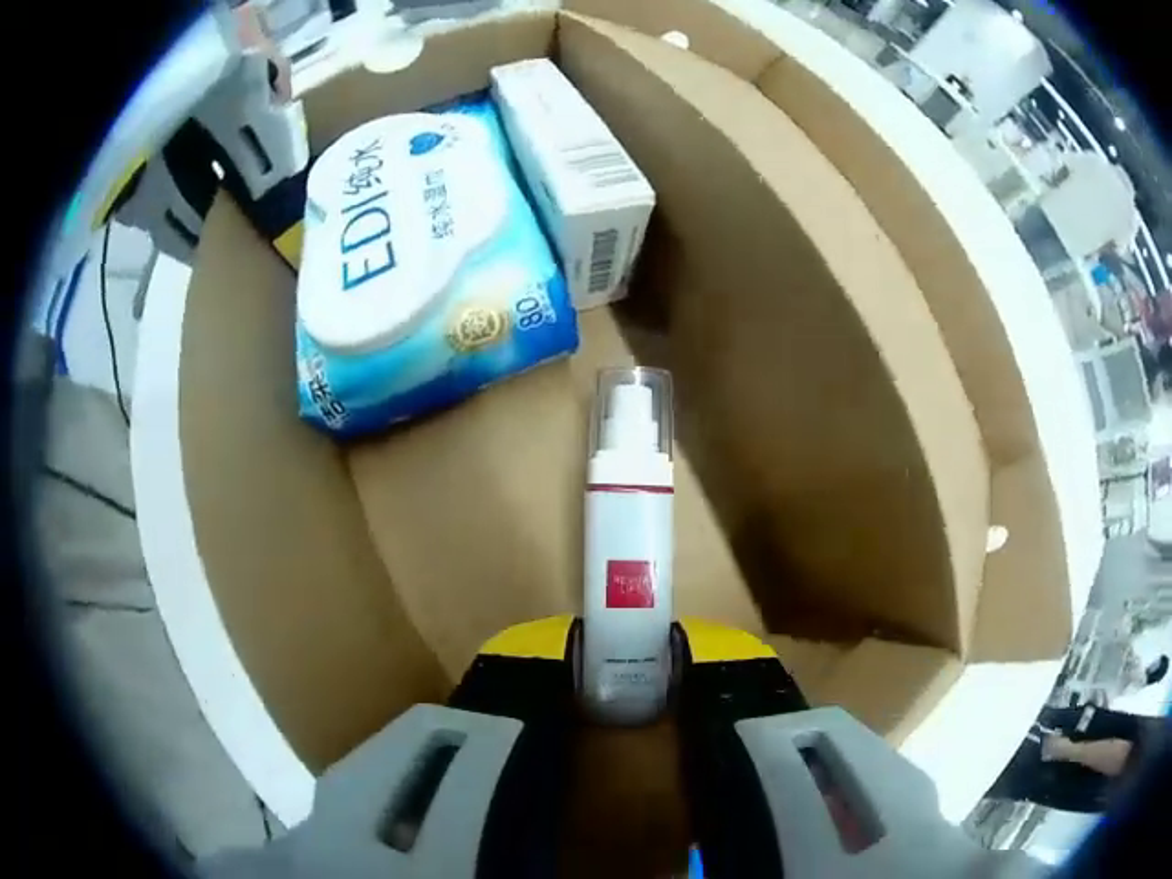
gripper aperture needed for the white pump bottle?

2.3 cm

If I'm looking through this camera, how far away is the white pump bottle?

9.6 cm

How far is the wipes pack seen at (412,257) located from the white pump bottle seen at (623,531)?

9.4 cm

